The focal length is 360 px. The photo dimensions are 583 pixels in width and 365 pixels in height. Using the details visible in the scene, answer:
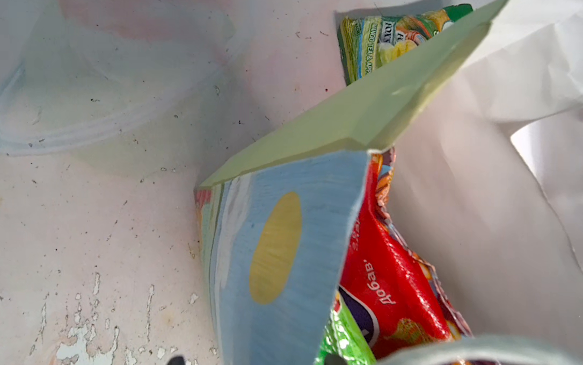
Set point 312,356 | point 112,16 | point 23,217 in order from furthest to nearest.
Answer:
point 112,16 > point 23,217 > point 312,356

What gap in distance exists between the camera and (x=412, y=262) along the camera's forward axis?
17.4 cm

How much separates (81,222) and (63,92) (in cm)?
10.8

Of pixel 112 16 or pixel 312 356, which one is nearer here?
pixel 312 356

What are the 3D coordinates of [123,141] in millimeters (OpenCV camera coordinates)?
(-152, -34, 306)

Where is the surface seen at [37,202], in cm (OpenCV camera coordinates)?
(-21.1, 1.6, 28.0)

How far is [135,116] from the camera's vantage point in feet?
1.022

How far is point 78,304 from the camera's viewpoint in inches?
11.27

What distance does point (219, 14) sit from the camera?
0.347m

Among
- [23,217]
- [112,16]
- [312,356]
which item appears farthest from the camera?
[112,16]

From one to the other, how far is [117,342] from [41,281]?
77mm

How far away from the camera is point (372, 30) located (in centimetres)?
37.4

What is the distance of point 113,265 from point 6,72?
0.179m

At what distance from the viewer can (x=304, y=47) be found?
37.7cm

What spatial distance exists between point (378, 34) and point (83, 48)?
28.7 cm

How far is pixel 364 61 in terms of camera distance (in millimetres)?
369

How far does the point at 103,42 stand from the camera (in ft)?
1.005

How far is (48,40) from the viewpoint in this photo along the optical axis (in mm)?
290

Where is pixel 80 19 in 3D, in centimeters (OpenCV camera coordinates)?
(-19.3, -13.9, 30.1)

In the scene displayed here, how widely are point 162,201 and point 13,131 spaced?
13.5cm

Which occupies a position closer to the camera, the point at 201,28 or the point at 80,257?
the point at 80,257

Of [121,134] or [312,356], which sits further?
[121,134]

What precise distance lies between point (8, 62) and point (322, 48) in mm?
297
